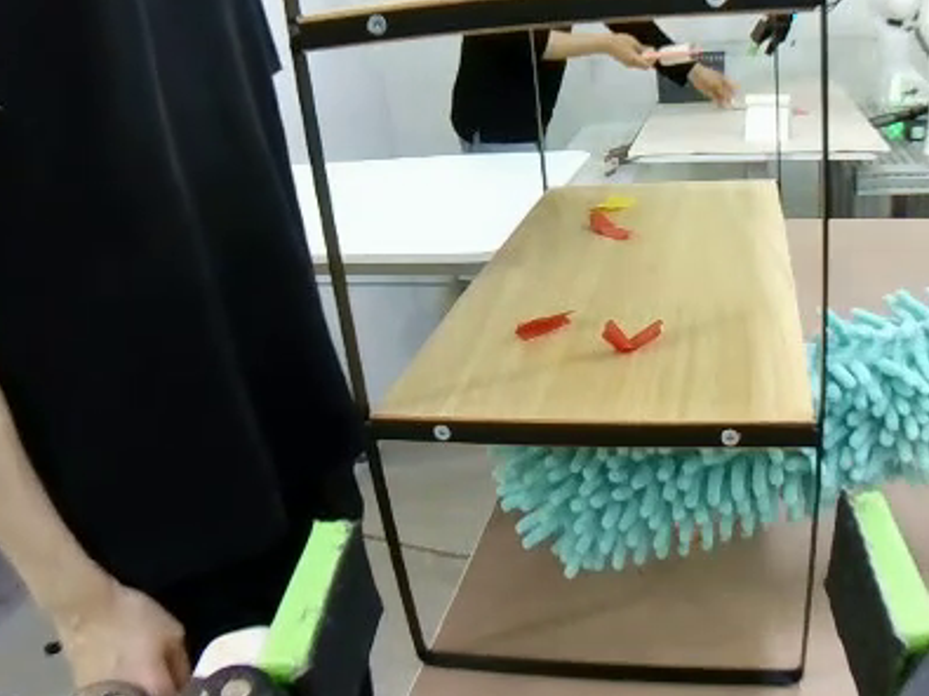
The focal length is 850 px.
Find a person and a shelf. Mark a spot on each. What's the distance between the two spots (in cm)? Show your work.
Person: pixel (43, 118), depth ≈ 42.3 cm
Shelf: pixel (605, 295), depth ≈ 48.9 cm
Gap across the image ≈ 34.0 cm
Depth gap = 48.9 - 42.3 = 6.6 cm
Distance = sqrt(gap across the image^2 + depth gap^2) = sqrt(34.0^2 + 6.6^2) = 34.6 cm
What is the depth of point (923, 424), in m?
0.377
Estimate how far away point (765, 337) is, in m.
0.417
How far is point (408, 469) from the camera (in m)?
2.328
